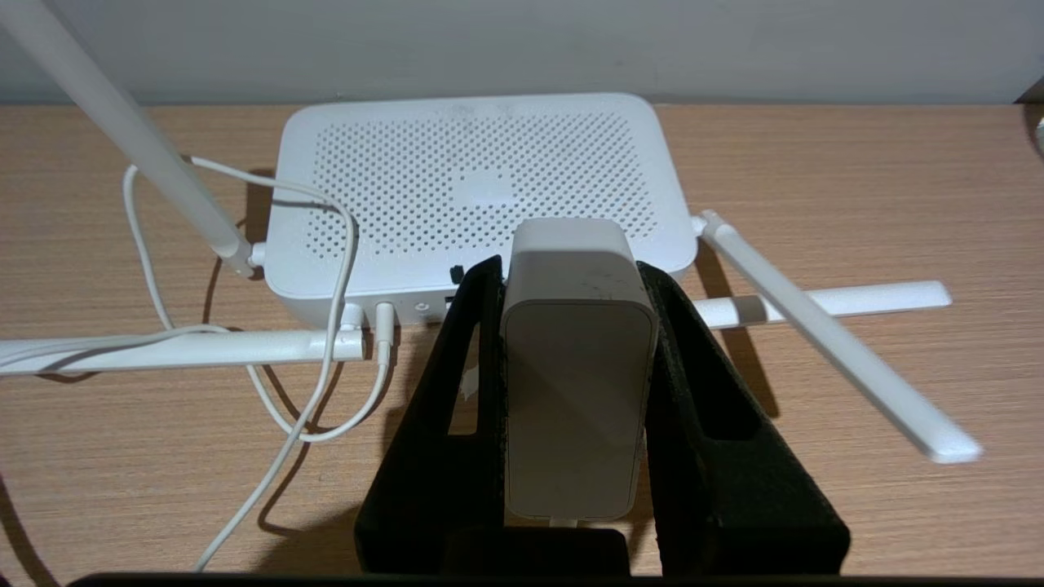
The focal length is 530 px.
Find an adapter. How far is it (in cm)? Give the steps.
Position in the image: (577, 367)
Edge pixels: (504, 371), (652, 371)
Span in pixels = 652 − 504 = 148 px
Physical span ≈ 2.6 cm
Distance from the camera = focal length × physical span ÷ span in pixels = 530 × 2.6 ÷ 148 = 9.3 cm
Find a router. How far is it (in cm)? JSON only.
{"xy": [481, 188], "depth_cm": 24.0}
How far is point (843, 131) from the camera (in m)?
0.329
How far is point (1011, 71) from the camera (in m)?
0.341
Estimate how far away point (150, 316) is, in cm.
24.8
